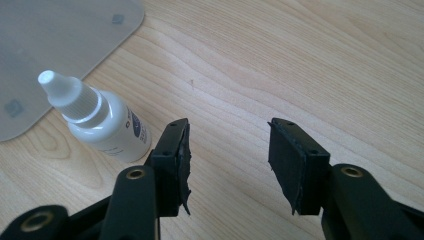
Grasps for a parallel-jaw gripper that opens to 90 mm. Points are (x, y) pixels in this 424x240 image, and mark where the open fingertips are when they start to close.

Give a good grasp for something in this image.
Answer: [[62, 147], [122, 83]]

